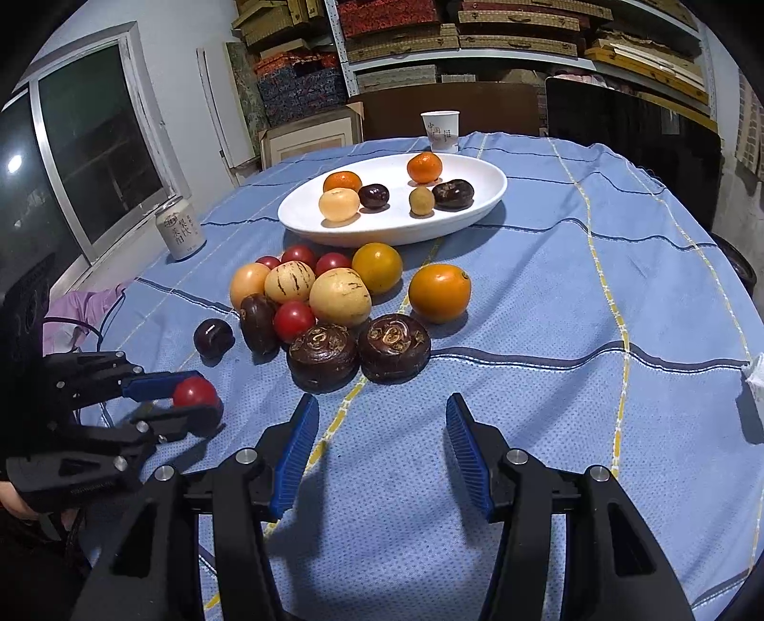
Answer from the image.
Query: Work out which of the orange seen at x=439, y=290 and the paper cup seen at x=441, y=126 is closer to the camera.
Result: The orange
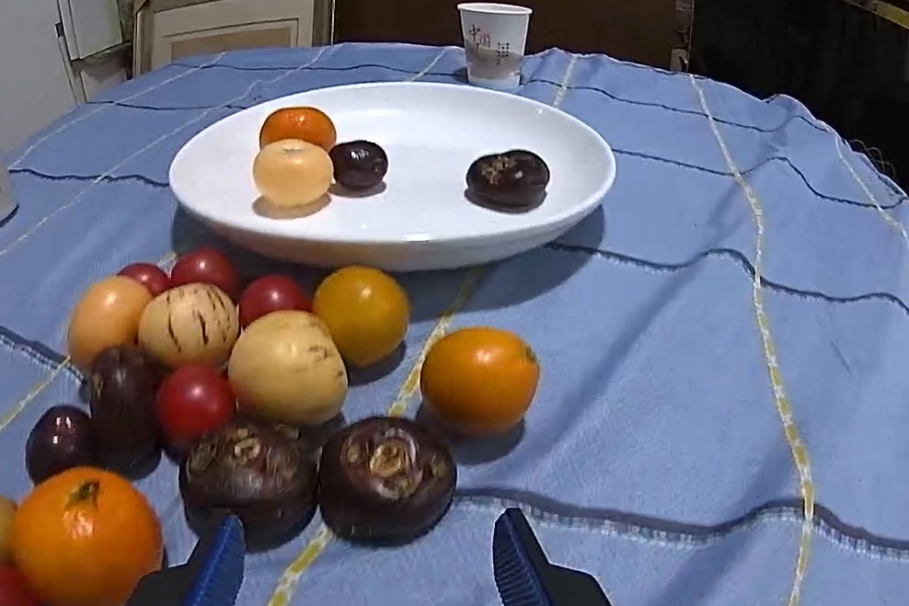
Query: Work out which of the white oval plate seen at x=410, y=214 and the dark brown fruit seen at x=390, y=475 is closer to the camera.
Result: The dark brown fruit
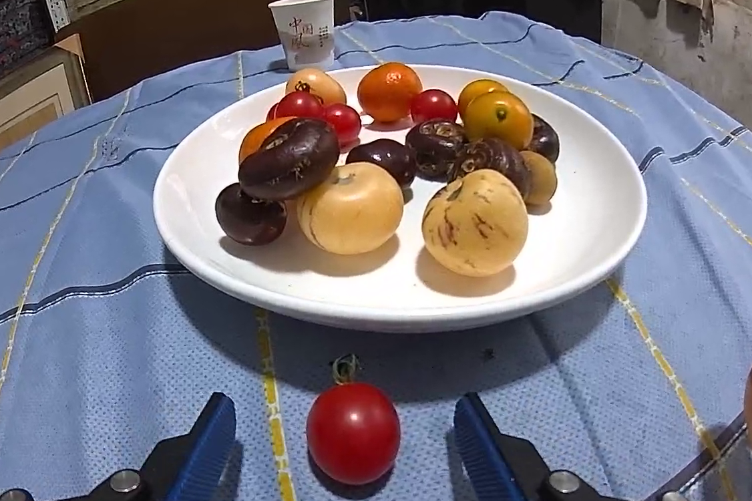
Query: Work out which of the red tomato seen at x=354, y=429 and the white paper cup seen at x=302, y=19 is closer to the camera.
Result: The red tomato
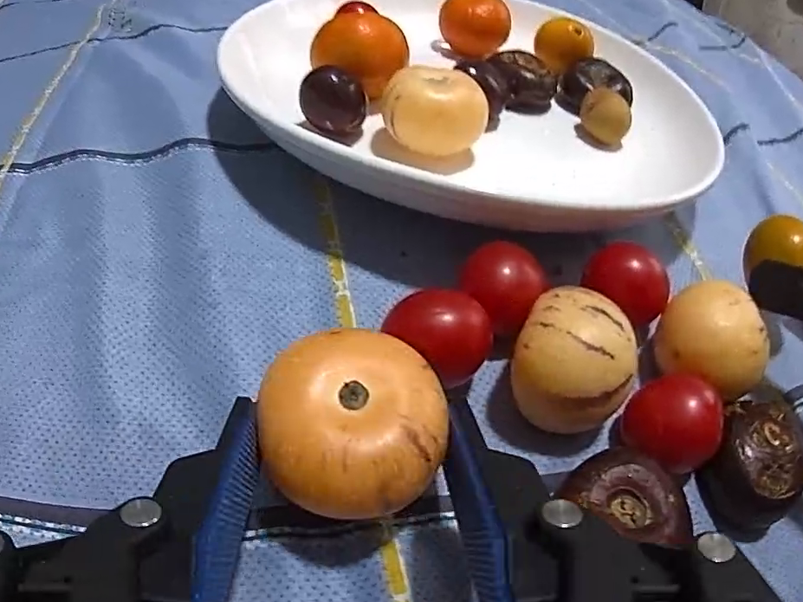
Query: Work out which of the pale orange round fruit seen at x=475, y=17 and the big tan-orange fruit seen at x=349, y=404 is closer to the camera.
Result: The big tan-orange fruit
